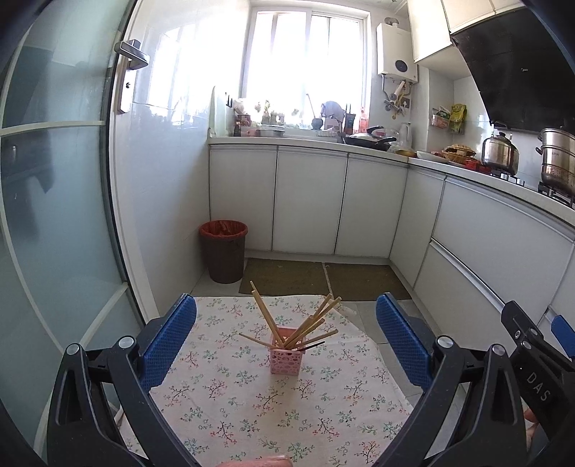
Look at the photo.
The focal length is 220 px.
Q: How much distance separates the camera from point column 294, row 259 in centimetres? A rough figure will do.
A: 147
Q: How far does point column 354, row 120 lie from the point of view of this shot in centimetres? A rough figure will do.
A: 156
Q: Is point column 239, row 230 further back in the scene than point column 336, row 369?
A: yes
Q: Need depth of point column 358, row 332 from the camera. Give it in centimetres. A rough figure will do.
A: 59
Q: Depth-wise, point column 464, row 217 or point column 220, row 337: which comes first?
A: point column 220, row 337
